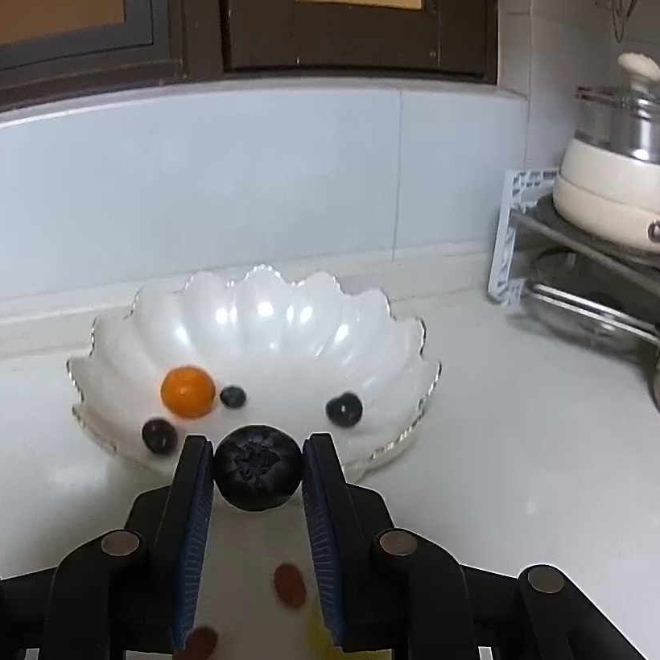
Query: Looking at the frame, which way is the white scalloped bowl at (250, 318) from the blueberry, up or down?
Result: Up.
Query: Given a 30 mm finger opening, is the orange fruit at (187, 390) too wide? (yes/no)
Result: Yes.
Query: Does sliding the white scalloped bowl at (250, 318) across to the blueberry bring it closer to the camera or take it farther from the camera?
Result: Closer.
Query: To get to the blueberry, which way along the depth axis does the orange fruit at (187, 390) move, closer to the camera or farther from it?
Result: Closer.
